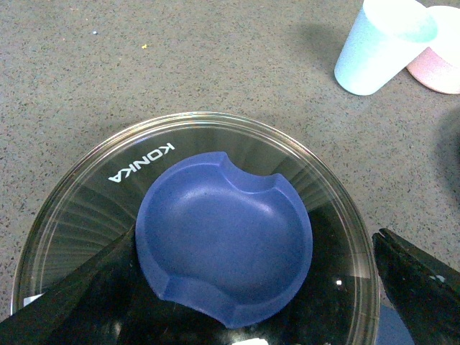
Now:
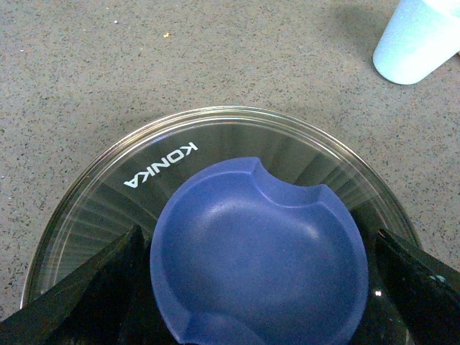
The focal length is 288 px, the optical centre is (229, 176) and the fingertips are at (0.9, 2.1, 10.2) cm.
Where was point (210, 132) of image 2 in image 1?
[186, 135]
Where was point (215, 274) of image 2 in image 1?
[189, 247]
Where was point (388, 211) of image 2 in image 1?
[342, 206]
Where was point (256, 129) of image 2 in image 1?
[228, 133]
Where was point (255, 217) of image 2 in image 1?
[223, 201]
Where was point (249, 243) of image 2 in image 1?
[217, 222]
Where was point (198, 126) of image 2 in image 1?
[175, 129]
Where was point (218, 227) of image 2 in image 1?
[192, 210]
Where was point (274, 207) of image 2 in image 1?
[239, 193]
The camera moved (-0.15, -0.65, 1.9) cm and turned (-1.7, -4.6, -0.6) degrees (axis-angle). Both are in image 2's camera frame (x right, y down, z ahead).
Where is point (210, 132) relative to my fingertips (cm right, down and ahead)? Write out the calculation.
Same point in image 1: (186, 135)
Lens distortion: small
With the camera's turn undone = (186, 135) rotated by (1.7, 4.6, 0.6) degrees = (210, 126)
Disparity in y = 126 − 132 = -6 px, too small to triangulate
Depth by eye ≈ 14.5 cm
Right of the camera = (x − centre x) × depth / focal length = (210 − 229) × 14.5 / 288 = -1.0 cm
Down from the camera = (y − centre y) × depth / focal length = (132 − 176) × 14.5 / 288 = -2.2 cm
Offset = (right, down, depth) − fingertips = (-1.0, -2.2, 14.5) − (0.9, 2.1, 10.2) = (-1.9, -4.3, 4.3) cm
Between the fingers? no
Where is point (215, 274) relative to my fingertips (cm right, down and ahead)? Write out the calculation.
Same point in image 1: (189, 247)
Lens distortion: small
With the camera's turn undone = (189, 247) rotated by (1.7, 4.6, 0.6) degrees = (212, 237)
Disparity in y = 237 − 274 = -37 px
Pixels from centre = 237 − 176 = 61 px
Depth = (focal length × move down − pixels from centre × move ahead) / disparity = (288 × (-0.65) − 61 × 1.9) / (-37) = (-187.2 − 115.9) / (-37) = -303.1 / (-37) = 8.2 cm
Right of the camera = (x − centre x) × depth / focal length = (215 − 229) × 8.2 / 288 = -0.4 cm
Down from the camera = (y − centre y) × depth / focal length = (274 − 176) × 8.2 / 288 = 2.8 cm
Offset = (right, down, depth) − fingertips = (-0.4, 2.8, 8.2) − (0.9, 2.1, 10.2) = (-1.3, 0.7, -2.0) cm
Between the fingers? yes
